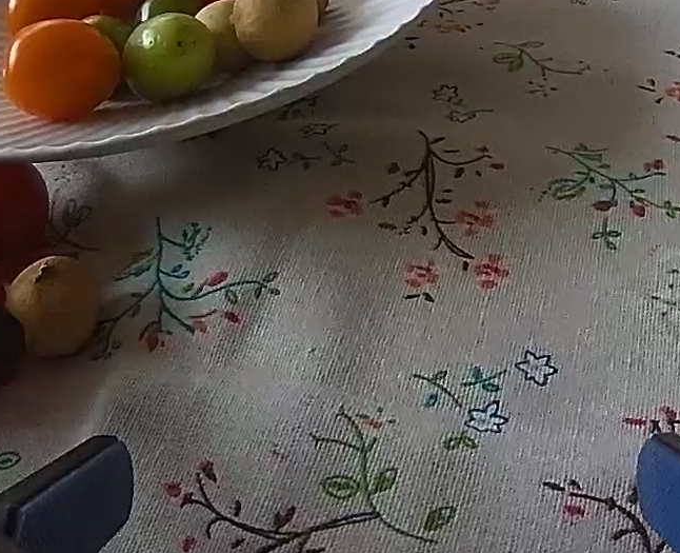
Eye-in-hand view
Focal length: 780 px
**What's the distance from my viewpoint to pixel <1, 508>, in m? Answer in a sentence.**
From the lens, pixel <1, 508> is about 0.087 m away.

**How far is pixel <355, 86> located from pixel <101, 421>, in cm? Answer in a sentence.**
The straight-line distance between pixel <355, 86> and pixel <101, 421> is 13.5 cm.

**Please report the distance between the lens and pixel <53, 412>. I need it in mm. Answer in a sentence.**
Relative to the camera, pixel <53, 412> sits at a depth of 185 mm.

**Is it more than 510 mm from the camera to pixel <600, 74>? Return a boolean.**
false

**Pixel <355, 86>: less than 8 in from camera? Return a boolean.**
false

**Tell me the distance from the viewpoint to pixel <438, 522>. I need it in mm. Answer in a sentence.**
Measured from the camera, pixel <438, 522> is 153 mm away.

